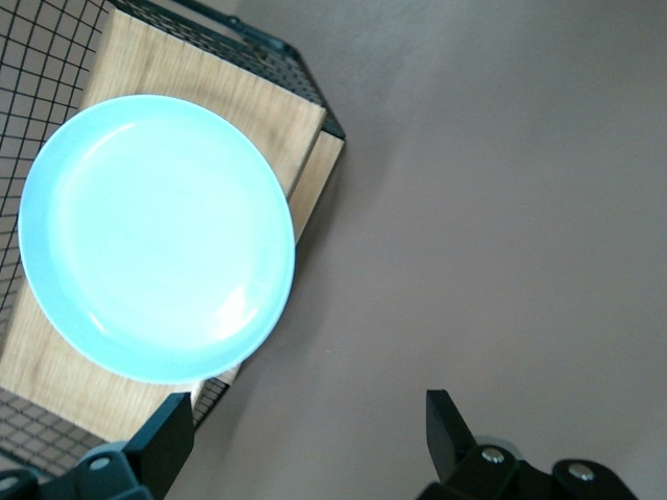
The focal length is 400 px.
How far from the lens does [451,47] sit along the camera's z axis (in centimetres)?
38.1

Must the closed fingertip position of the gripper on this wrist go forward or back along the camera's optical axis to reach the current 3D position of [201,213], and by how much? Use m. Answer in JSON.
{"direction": "forward", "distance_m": 0.098}

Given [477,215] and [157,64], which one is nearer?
[157,64]

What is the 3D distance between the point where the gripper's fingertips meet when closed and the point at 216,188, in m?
0.152

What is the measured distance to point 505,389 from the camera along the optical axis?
0.427 m

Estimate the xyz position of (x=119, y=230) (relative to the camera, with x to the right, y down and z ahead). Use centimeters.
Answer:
(-14.6, -1.4, 26.9)

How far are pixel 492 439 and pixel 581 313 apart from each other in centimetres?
16.5

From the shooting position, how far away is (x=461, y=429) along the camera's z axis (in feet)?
0.386

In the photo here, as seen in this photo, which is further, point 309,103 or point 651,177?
point 651,177

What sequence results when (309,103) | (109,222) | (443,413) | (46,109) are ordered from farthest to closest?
(46,109) → (109,222) → (309,103) → (443,413)

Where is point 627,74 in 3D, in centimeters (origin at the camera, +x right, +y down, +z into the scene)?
(27.0, -16.4, 37.0)

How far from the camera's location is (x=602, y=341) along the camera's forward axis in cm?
41.0

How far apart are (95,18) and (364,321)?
42.0 cm

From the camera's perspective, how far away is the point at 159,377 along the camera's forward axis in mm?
261

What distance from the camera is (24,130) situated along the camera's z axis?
0.434 metres

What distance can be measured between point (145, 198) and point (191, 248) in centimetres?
4.4

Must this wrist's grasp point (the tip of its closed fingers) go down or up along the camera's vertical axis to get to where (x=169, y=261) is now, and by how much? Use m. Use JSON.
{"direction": "up", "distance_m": 0.053}

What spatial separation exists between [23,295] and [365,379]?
12.59 inches

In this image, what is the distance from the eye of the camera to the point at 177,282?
0.271 m

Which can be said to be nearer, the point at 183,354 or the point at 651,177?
the point at 183,354

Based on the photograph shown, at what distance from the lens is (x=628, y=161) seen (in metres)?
0.381

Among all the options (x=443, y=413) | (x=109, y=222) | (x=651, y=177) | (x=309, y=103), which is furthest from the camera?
(x=651, y=177)

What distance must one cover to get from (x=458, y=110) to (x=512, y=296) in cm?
19.4

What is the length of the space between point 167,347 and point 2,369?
142 mm

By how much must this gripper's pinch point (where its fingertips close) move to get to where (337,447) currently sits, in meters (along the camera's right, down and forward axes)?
(0.012, 0.164, 0.295)

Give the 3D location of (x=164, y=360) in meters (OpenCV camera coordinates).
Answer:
(-0.117, 0.074, 0.272)

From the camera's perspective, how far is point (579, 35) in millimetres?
369
